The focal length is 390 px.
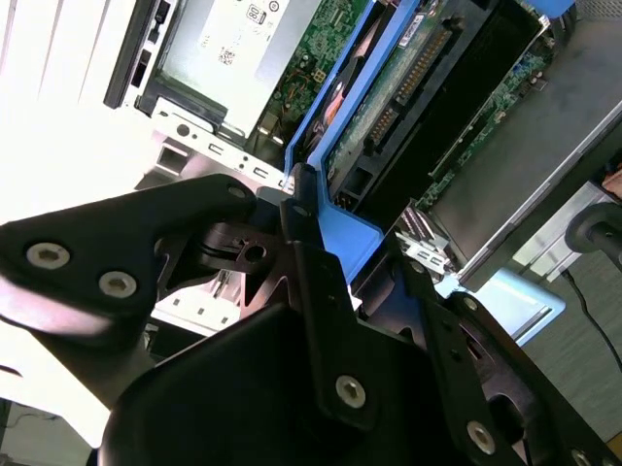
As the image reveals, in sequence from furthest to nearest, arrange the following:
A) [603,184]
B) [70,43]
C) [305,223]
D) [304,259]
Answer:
[603,184], [70,43], [305,223], [304,259]

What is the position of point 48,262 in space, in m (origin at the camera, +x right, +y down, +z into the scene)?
(-0.045, 0.005, 0.065)

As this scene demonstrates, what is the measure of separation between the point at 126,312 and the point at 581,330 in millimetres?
2343

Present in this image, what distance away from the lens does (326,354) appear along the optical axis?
7.0 cm

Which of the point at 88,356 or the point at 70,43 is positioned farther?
the point at 70,43

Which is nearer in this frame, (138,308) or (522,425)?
(138,308)

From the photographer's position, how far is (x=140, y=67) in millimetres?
261

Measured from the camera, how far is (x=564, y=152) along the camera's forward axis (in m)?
0.322

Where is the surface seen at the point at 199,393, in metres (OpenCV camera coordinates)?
(-0.018, 0.026, 0.061)

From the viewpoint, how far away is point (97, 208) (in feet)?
0.264

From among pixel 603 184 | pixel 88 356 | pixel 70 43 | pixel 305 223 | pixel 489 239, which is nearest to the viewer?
pixel 88 356

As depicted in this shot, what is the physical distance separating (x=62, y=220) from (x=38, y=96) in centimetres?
46.0

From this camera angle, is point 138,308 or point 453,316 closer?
point 138,308

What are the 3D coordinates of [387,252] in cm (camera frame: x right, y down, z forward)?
(2.7, 0.8, 13.4)

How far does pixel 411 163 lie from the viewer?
13.2 cm

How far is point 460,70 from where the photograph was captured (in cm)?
11.7

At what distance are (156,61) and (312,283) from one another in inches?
9.44

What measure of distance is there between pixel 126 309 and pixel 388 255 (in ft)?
0.294

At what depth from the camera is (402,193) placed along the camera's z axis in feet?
0.448

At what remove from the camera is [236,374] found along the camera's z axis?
67 mm

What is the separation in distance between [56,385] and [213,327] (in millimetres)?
575

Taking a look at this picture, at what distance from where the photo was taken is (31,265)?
63 millimetres
